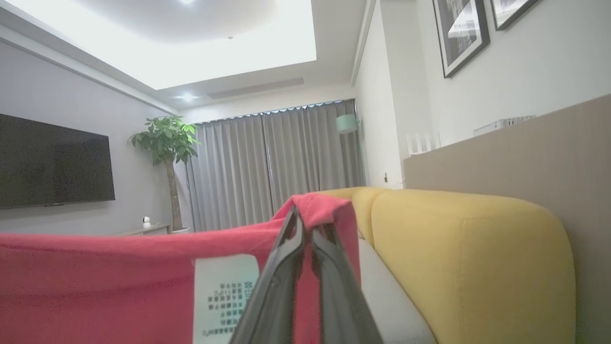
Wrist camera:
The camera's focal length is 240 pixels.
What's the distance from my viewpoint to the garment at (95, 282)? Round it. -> Approximately 4 inches
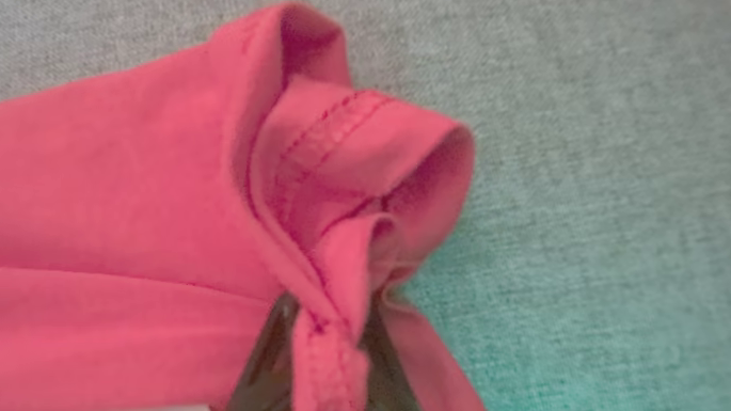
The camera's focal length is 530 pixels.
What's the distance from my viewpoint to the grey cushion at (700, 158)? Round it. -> Approximately 4 inches
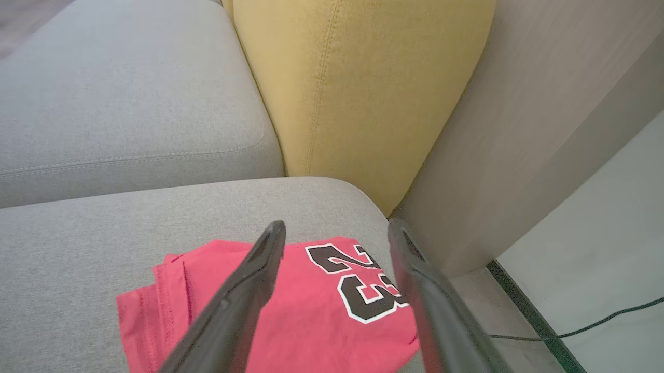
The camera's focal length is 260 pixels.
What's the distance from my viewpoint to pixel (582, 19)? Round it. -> Approximately 12 inches
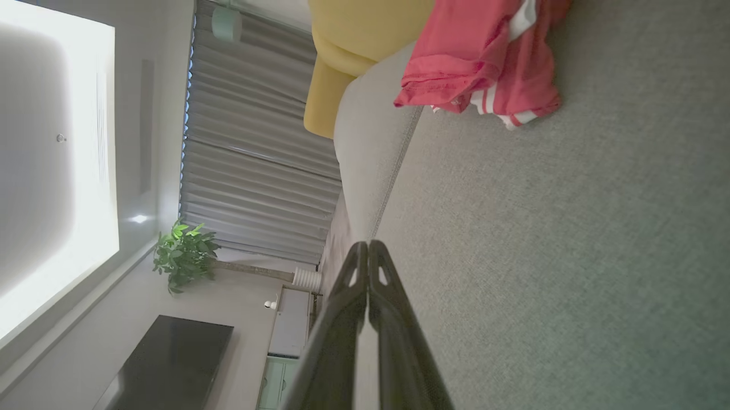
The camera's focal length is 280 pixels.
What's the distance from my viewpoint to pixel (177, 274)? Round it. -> Approximately 128 inches
